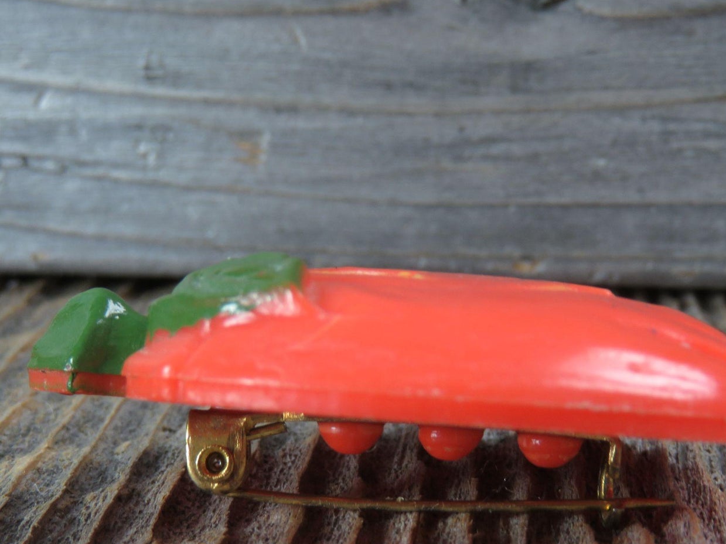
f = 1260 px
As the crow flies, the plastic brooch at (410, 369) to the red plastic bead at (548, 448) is 0.6in.
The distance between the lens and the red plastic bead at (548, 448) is 3.4in.
